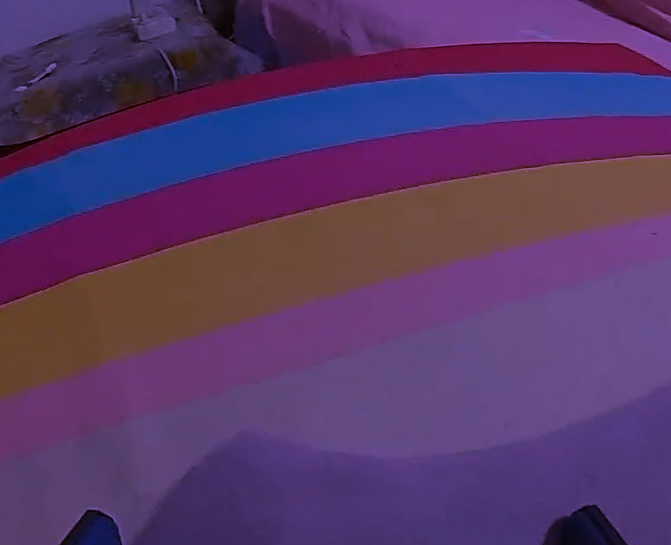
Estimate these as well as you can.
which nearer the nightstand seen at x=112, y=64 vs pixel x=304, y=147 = Pixel x=304, y=147.
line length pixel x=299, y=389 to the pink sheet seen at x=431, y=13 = 73.5 centimetres.
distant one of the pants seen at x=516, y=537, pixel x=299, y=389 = Pixel x=299, y=389.
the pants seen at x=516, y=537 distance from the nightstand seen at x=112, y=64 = 101.6 centimetres.
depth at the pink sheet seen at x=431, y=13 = 71.9 centimetres.
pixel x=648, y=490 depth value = 10.9 centimetres.
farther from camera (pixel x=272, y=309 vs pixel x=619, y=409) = Pixel x=272, y=309.
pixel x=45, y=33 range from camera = 110.6 centimetres.
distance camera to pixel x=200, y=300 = 16.2 centimetres.
